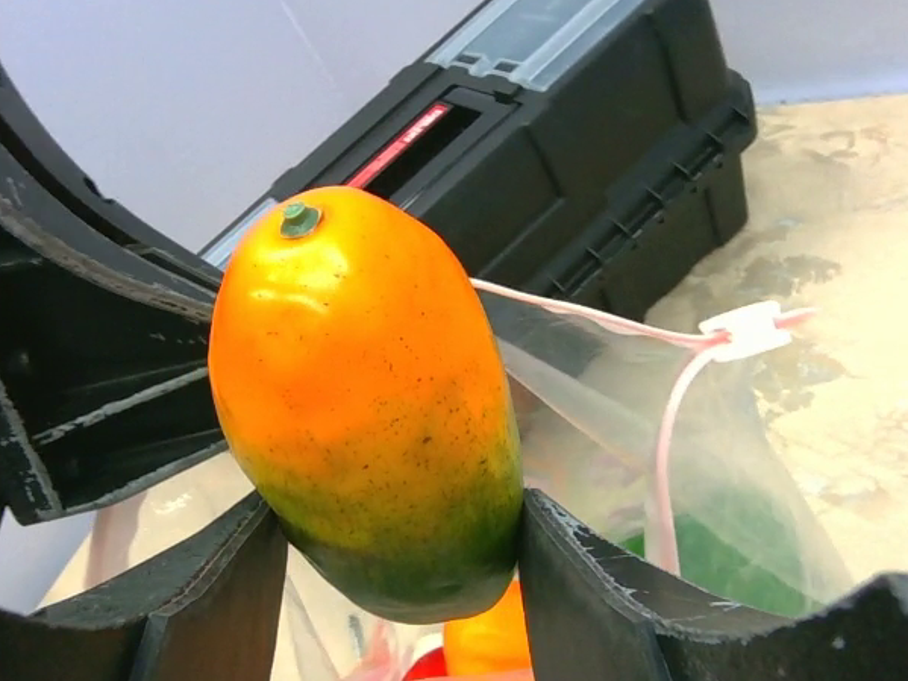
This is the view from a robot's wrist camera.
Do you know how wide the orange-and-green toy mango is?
0.050 meters
